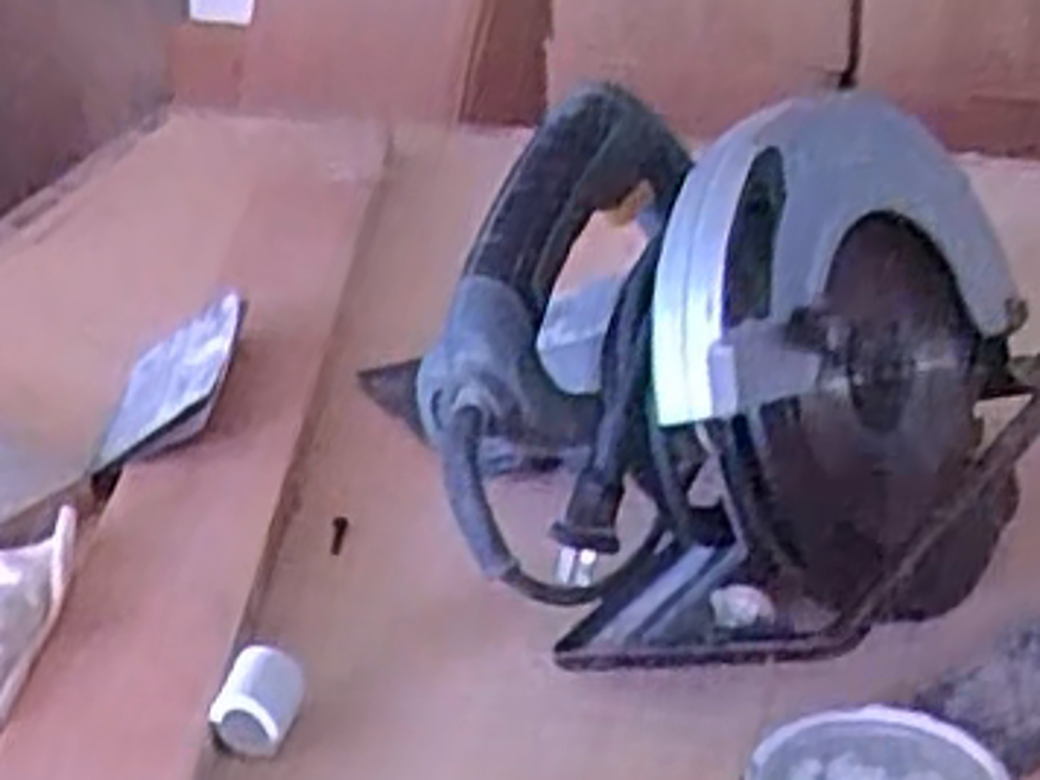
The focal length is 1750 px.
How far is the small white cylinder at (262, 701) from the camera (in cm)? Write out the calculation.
Opposite edges: (285, 651), (231, 754)
Actual size ≈ 4.4 cm
Size in pixels = sqrt((285 - 231)^2 + (754 - 651)^2) = 116 px
Distance from the camera = focal length * actual size / size in pixels = 1750 * 4.4 / 116 = 66.4 cm
